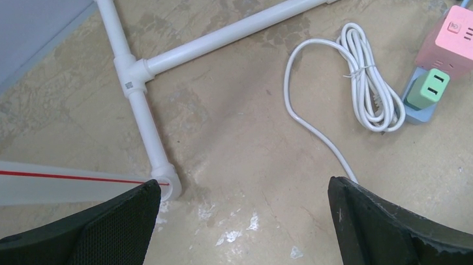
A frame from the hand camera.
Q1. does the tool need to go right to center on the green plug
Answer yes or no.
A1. yes

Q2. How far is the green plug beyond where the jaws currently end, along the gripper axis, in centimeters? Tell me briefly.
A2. The approach depth from the fingertips to the green plug is about 17.7 cm.

